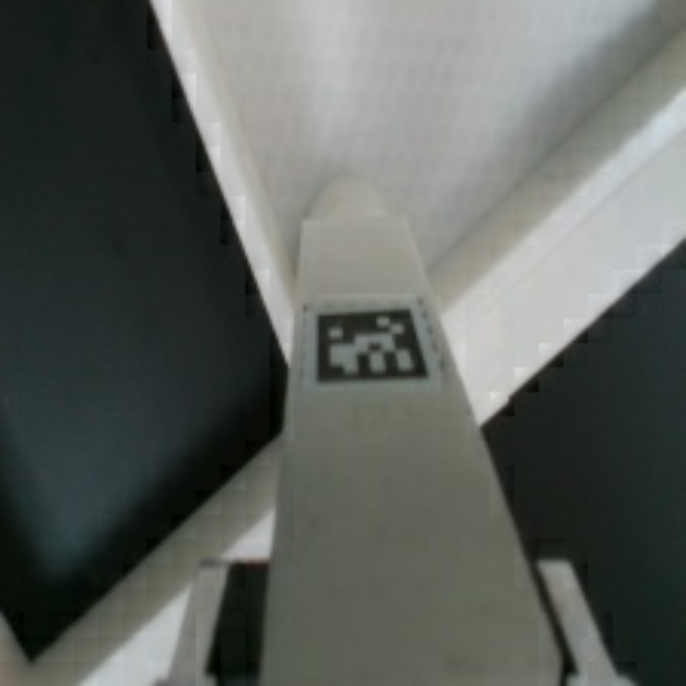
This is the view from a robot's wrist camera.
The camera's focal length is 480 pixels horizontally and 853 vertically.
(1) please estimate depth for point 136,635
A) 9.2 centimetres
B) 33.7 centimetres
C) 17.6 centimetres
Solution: C
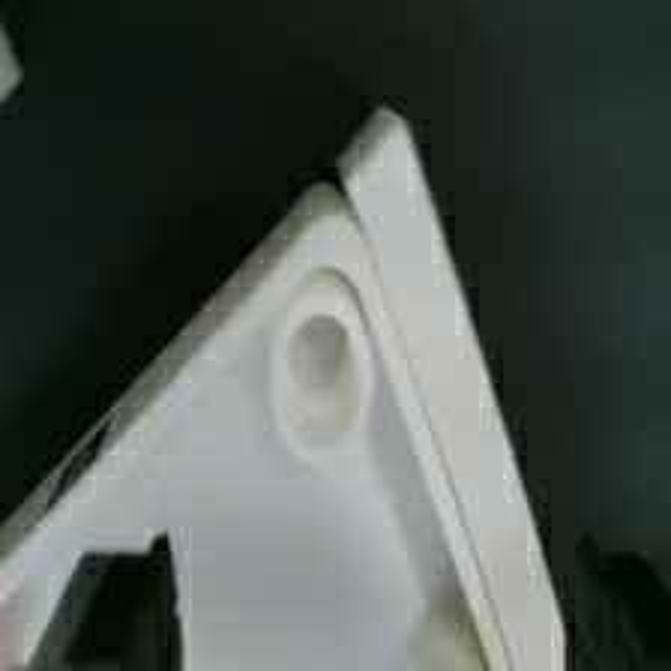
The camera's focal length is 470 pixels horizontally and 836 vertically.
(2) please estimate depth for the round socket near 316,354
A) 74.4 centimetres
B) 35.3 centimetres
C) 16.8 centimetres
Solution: C
